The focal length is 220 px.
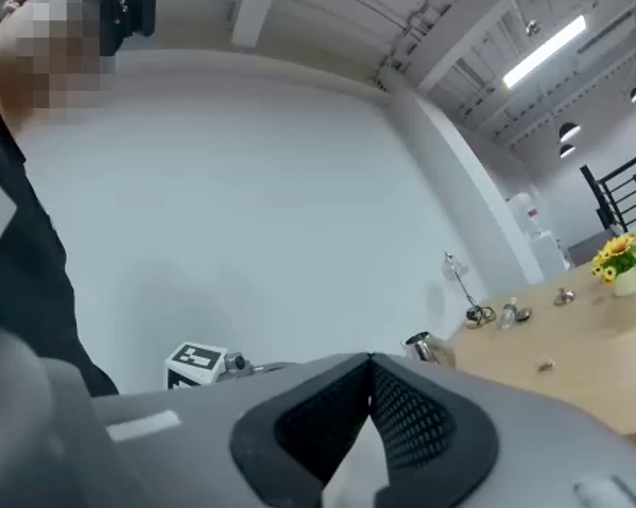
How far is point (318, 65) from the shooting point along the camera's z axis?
4.433ft

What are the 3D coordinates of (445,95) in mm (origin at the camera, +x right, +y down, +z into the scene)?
(1568, -2128, 2152)

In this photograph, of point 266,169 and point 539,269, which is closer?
point 266,169

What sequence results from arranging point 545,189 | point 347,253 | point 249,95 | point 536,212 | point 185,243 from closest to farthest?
point 185,243, point 347,253, point 249,95, point 536,212, point 545,189

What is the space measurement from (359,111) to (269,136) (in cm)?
85.2

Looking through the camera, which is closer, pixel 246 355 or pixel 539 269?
pixel 246 355

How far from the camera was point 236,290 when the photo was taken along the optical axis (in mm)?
705

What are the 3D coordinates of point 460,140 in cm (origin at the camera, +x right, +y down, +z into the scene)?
(121.4, -103.2, 152.5)

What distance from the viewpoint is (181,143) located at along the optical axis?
83.5 cm

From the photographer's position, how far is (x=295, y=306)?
74.8 centimetres

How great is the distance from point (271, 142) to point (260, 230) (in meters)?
0.490

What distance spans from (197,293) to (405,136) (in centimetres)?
181.3

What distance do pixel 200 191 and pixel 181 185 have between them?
0.077 metres

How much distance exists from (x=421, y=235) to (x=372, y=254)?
40.1 cm

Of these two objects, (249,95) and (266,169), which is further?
(249,95)

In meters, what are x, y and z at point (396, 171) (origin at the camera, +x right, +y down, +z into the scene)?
(0.500, -0.554, 1.313)

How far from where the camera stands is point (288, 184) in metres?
0.948

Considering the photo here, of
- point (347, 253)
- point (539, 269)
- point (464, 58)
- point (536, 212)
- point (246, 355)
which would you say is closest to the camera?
point (246, 355)

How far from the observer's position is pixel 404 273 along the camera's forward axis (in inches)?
38.47

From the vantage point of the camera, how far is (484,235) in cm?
124.7

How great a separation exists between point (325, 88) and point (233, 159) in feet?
3.489

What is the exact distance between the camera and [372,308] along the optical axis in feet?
2.772

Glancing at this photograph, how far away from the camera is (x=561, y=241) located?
3.085 meters
